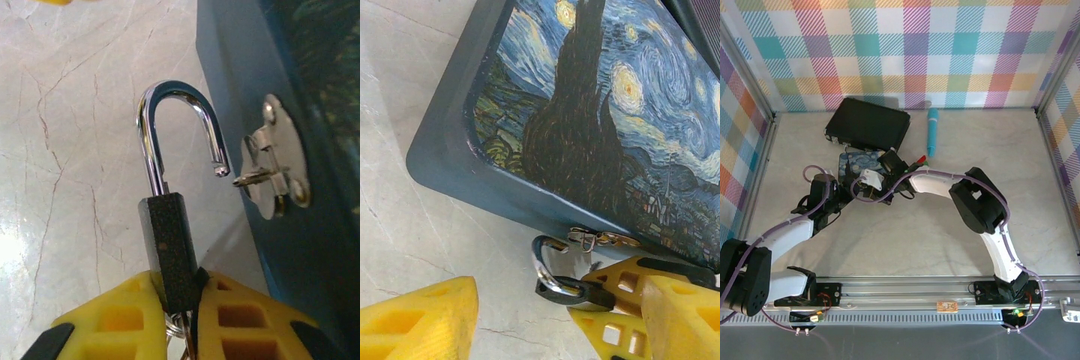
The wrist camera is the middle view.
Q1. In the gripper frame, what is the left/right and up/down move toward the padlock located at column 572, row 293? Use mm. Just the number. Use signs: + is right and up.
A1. [7, -35]

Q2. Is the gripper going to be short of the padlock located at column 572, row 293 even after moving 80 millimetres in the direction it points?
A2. nope

